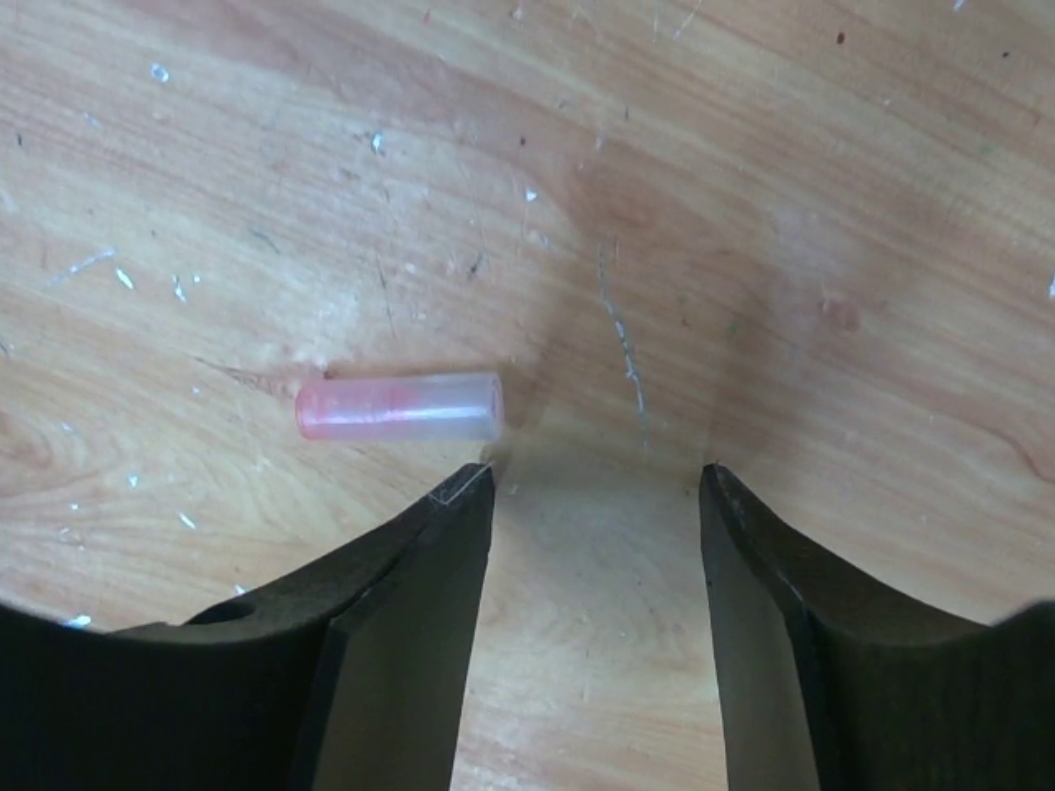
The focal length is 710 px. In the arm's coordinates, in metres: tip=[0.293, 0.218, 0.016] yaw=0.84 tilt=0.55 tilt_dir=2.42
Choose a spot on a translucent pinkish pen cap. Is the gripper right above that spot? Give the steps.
Translucent pinkish pen cap: pixel (406, 407)
Going straight down, the gripper lands at: (597, 477)
Error right in the picture ≈ -0.040 m
Error up in the picture ≈ 0.016 m
Picture right, in the arm's axes = (cos(yaw), sin(yaw)) = (cos(0.84), sin(0.84)) = (0.667, 0.745)
Picture up, in the arm's axes = (-sin(yaw), cos(yaw)) = (-0.745, 0.667)
Move = error right * picture right + error up * picture up = -0.040 * (0.667, 0.745) + 0.016 * (-0.745, 0.667) = (-0.039, -0.019) m
New position = tip + move = (0.293, 0.218) + (-0.039, -0.019) = (0.254, 0.199) m
Length of the move = sqrt((-0.039)^2 + (-0.019)^2) = 0.043 m
Lined up (within 0.02 m)? 0.043 >= 0.02, so no
